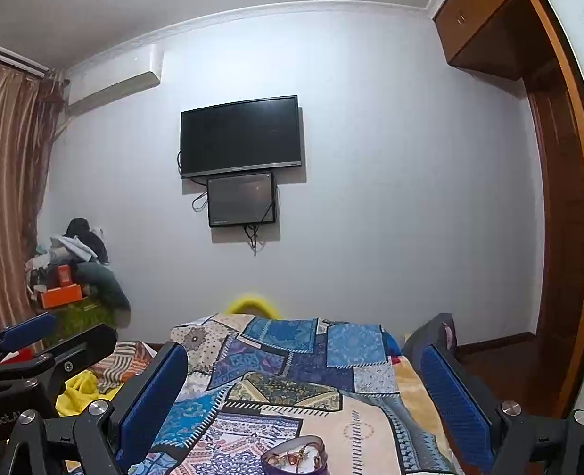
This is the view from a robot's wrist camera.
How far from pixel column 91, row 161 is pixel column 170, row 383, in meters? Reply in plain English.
approx 2.29 m
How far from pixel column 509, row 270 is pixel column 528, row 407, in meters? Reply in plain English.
approx 0.97 m
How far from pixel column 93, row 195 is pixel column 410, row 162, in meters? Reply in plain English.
approx 2.16 m
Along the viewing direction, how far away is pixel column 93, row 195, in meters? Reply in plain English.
About 1.75 m from the camera.
